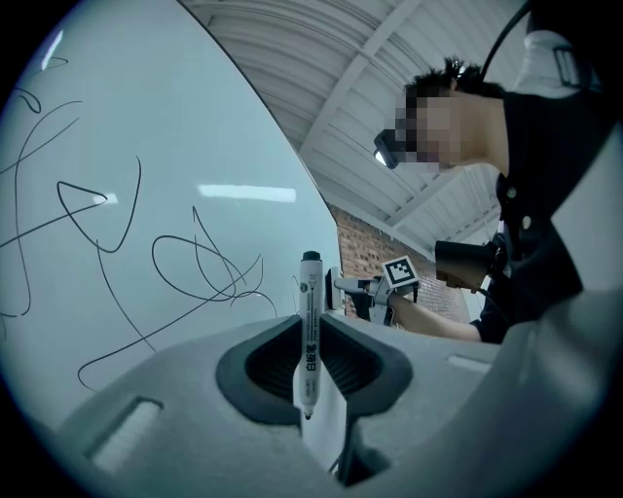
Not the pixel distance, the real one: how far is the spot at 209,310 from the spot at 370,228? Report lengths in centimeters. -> roughly 185.2 cm
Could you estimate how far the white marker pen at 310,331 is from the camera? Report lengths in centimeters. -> That's 9.9 cm.
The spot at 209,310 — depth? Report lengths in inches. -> The depth is 4.1 in.
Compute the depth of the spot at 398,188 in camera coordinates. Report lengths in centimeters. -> It's about 163.5 cm away.
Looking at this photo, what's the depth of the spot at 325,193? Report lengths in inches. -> The camera is 65.7 in from the spot at 325,193.
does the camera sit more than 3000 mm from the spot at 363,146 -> no
